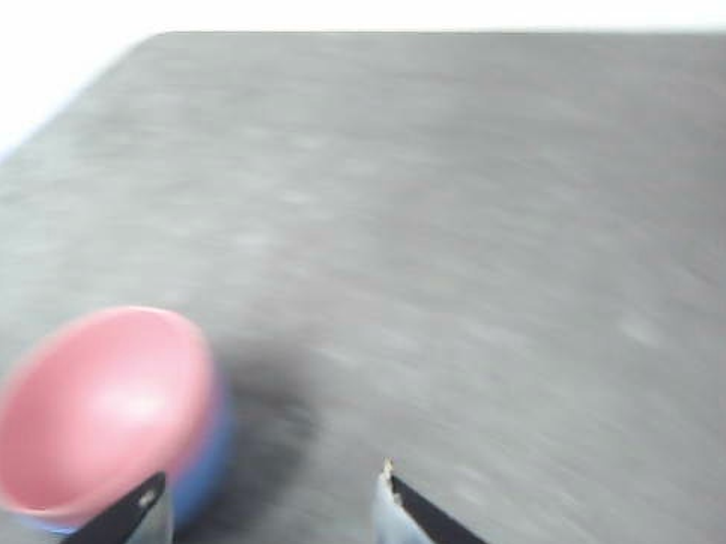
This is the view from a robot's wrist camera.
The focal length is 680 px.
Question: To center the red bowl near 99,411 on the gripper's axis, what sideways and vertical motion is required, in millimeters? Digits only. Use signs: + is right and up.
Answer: [-119, -130]

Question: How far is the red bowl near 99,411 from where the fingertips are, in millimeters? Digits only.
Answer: 354

